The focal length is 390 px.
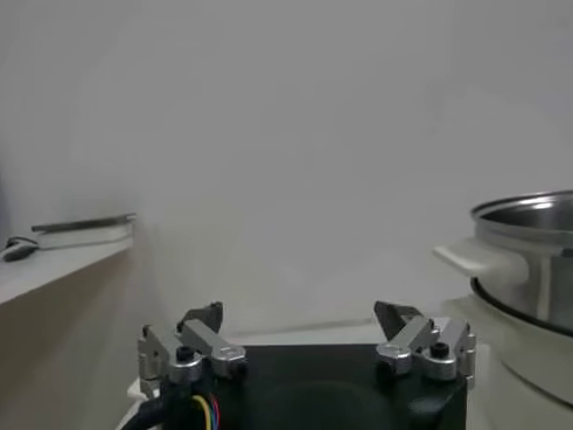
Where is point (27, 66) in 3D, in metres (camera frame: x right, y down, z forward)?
(-0.448, -0.257, 0.652)

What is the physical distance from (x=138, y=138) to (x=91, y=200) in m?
0.139

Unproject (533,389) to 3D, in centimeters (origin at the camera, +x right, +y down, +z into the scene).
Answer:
(19.0, 13.4, 29.6)

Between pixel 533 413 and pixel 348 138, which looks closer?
pixel 533 413

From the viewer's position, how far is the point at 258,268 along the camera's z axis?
2.250 feet

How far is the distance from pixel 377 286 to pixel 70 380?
0.605 metres

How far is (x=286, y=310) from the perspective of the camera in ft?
2.283

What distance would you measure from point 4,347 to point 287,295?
55.0cm

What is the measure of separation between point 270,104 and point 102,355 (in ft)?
1.818

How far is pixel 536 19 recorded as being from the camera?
0.629m

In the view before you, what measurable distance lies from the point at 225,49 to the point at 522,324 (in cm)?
57.6

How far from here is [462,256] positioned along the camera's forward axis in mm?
310

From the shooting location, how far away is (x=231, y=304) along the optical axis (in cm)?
69.5

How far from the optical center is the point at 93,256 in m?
0.539

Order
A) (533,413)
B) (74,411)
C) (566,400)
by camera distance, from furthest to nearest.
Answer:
(74,411) → (533,413) → (566,400)

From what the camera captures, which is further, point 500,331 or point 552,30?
point 552,30

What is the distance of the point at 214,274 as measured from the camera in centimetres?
68.8

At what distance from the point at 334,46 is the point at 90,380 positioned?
2.455 feet

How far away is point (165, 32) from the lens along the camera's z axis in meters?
0.642

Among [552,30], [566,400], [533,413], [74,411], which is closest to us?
[566,400]

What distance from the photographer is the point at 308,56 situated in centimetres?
64.3

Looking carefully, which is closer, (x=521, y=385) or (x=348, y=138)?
(x=521, y=385)

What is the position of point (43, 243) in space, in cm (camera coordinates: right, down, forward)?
(-39.5, 4.6, 61.1)
